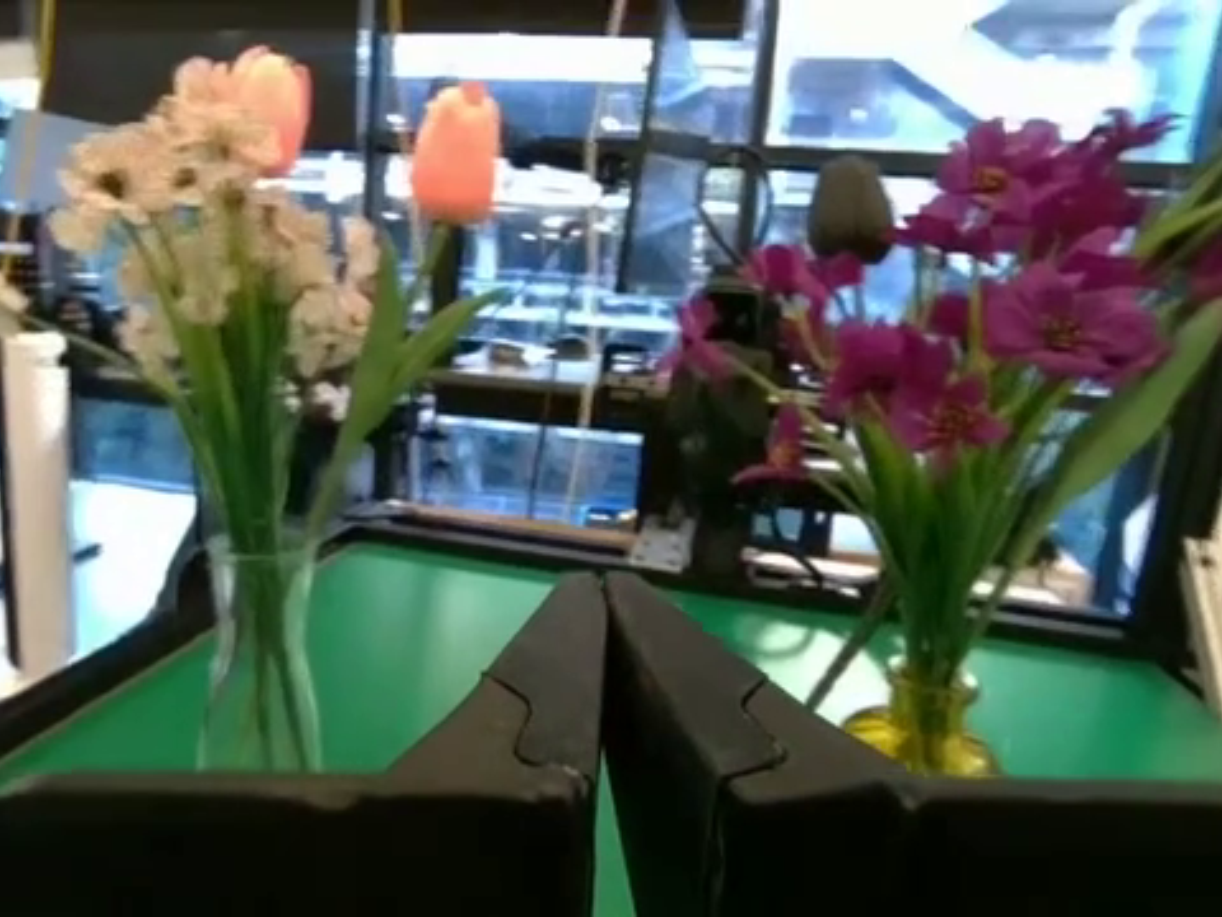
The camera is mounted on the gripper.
What's the span of the pink tulip located at (454, 161) along its longest direction? (Unit: centimetres) Round it. Answer: 5
How far should the jaws open to grab the pink tulip located at (454, 161)? (Unit: centimetres) Round it. Answer: 3
So how far is the yellow vase located at (912, 727) from the pink tulip located at (454, 161)? (Unit: centimetres) Round it. Answer: 27
